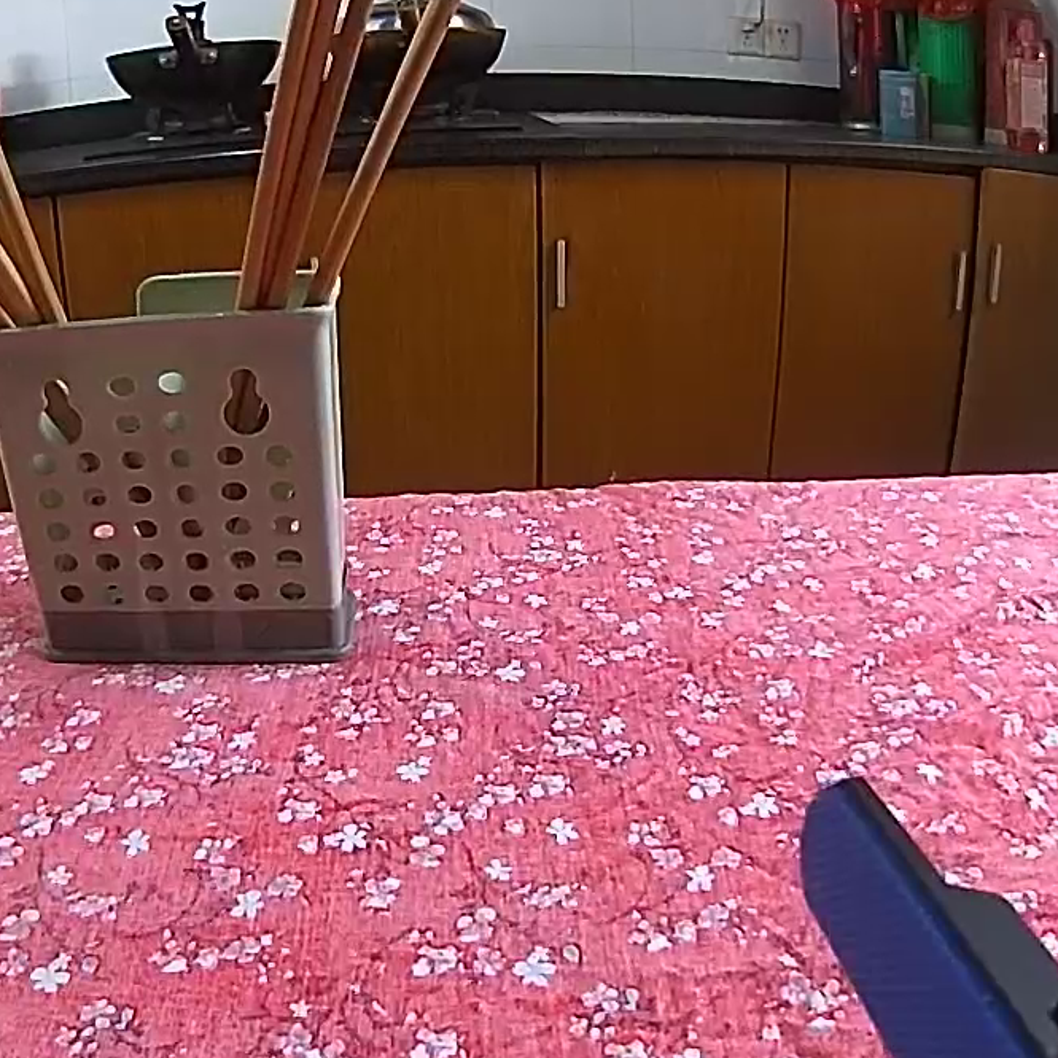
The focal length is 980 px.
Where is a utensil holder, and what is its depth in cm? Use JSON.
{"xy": [172, 446], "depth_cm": 33.8}
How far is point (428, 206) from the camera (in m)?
1.40
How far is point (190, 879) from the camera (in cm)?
26.5
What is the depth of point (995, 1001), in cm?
6.5
